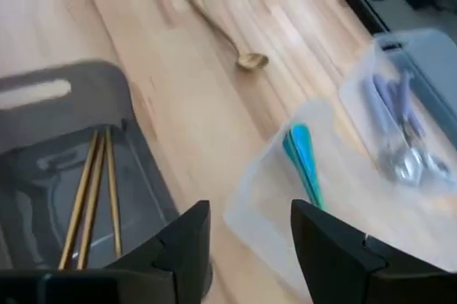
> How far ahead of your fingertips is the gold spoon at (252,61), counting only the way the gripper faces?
Around 28 centimeters
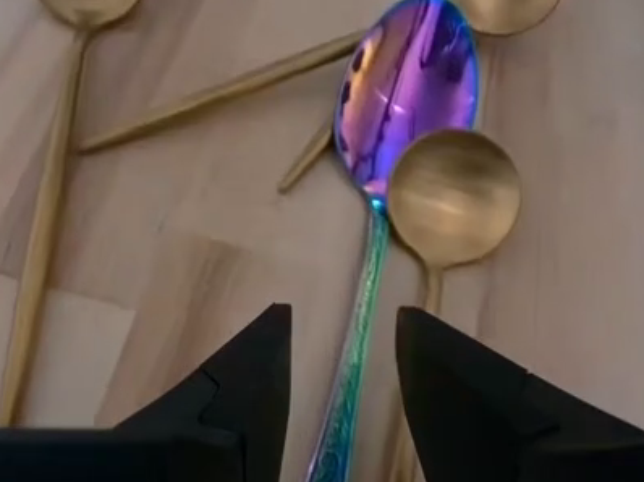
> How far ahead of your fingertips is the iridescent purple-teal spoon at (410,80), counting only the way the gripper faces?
Around 7 centimeters
